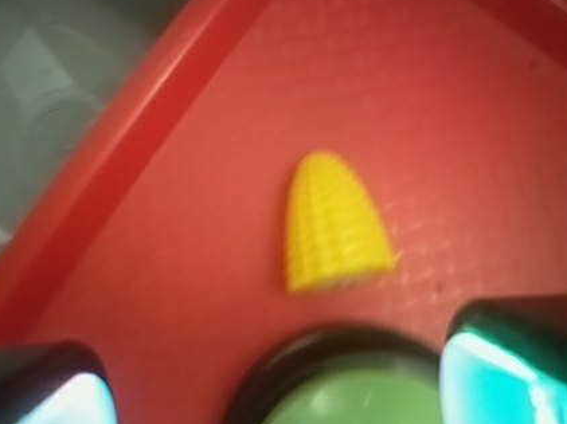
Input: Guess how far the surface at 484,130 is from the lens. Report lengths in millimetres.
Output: 157 mm
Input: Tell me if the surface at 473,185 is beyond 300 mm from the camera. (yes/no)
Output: no
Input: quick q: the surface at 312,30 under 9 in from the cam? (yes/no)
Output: yes
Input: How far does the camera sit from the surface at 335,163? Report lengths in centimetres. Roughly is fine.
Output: 14 cm
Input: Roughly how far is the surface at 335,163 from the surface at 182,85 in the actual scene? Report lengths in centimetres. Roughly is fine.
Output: 6 cm
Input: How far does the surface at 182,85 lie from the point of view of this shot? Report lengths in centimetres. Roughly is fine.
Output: 14 cm
